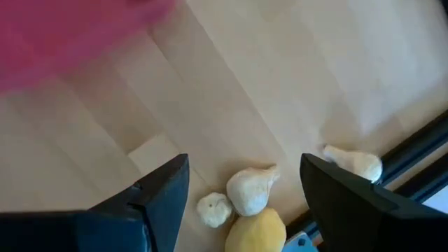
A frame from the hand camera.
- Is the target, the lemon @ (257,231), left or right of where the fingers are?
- right
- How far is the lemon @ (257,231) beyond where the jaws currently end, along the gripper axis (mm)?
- 84 millimeters
